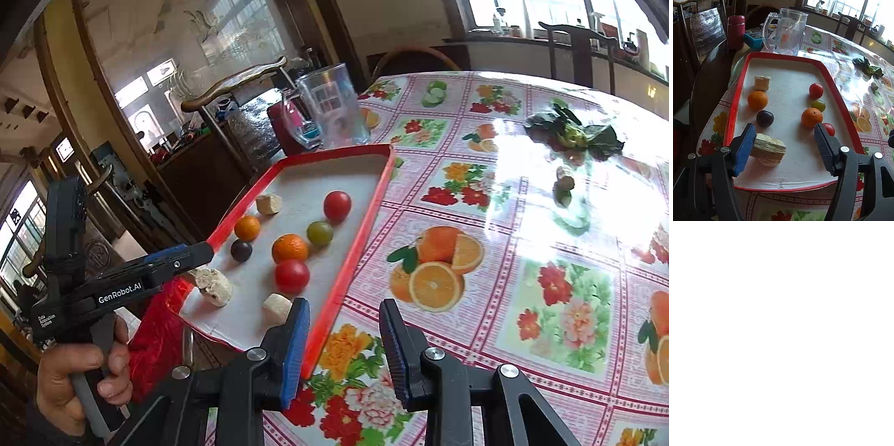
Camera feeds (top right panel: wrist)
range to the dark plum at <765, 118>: 18.0 cm
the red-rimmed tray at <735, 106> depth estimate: 18.5 cm
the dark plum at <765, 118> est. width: 2.7 cm
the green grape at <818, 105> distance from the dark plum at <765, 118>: 10.3 cm
